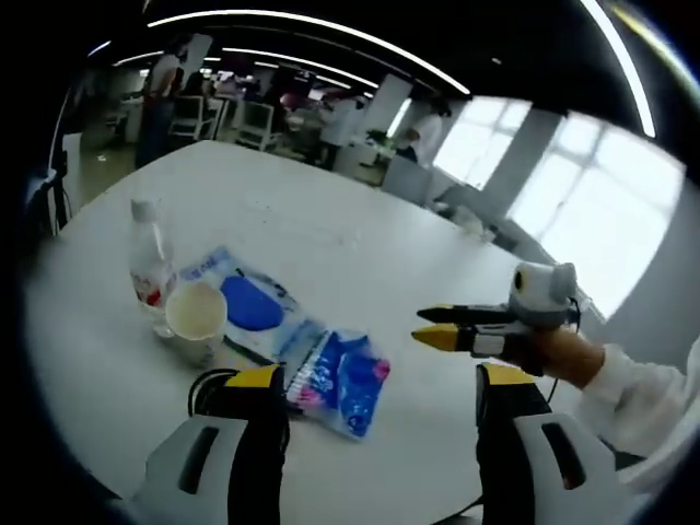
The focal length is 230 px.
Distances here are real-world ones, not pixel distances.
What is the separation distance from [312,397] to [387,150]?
3406 millimetres

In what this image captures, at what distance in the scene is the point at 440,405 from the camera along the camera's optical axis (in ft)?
1.003

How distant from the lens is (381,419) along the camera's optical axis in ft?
0.833

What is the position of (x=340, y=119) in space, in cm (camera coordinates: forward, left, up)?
(231.0, 39.1, 177.1)

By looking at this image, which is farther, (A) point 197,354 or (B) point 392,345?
(B) point 392,345

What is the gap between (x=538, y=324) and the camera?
208 millimetres

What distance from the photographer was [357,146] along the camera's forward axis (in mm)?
2794

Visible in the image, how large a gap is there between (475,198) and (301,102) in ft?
8.533

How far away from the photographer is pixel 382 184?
1924mm

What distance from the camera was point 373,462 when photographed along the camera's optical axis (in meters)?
0.202

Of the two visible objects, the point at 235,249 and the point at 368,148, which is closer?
the point at 235,249

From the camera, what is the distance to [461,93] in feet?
11.542

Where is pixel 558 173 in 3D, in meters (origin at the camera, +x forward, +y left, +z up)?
(1.812, -2.060, 1.079)

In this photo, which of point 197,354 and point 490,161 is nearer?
point 197,354

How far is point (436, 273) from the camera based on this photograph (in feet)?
2.127

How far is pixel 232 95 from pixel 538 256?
4.401 metres

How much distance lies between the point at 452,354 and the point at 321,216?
0.474 meters

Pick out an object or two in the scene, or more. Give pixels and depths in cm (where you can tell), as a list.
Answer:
- small water bottle (148, 267)
- black cable coil (202, 383)
- paper cup (194, 317): 18.3 cm
